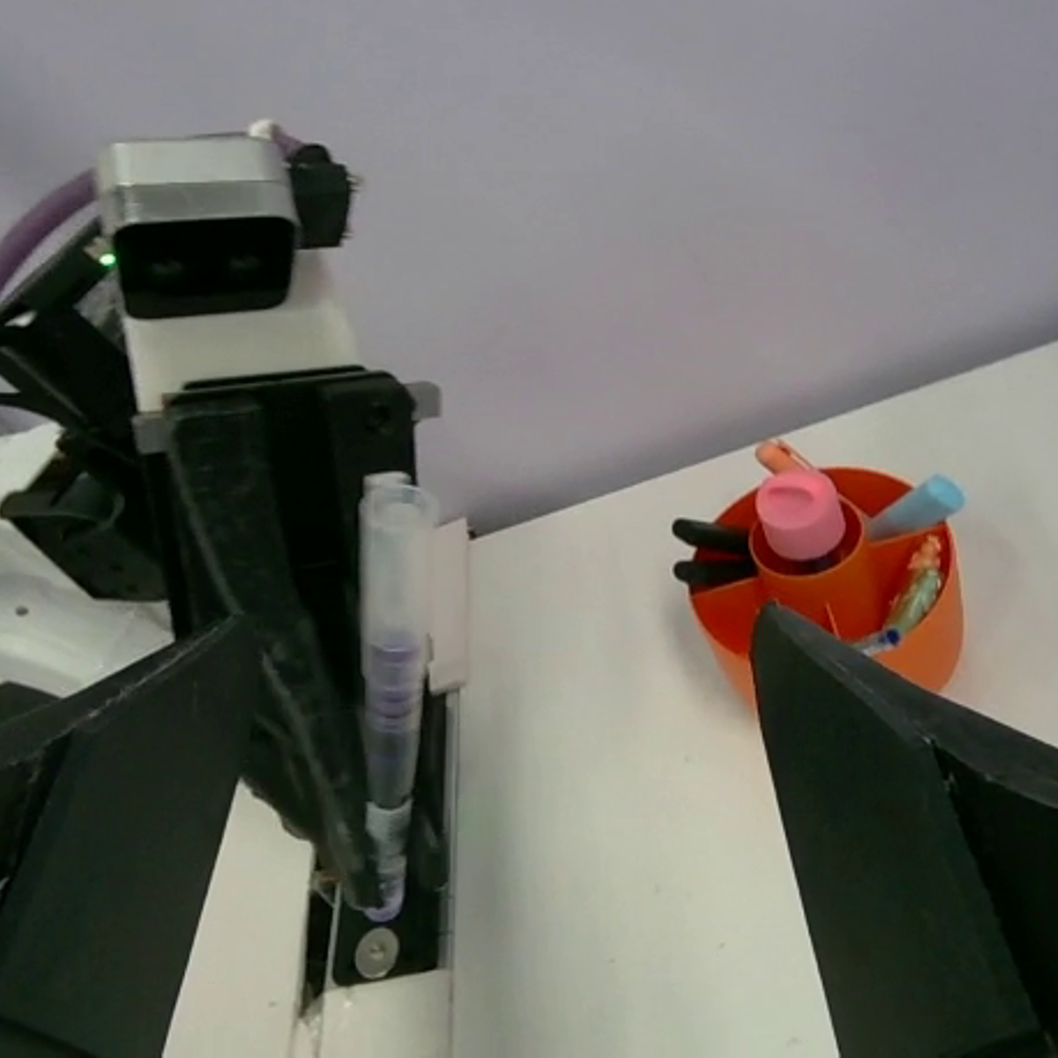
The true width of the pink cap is 4.1 cm.
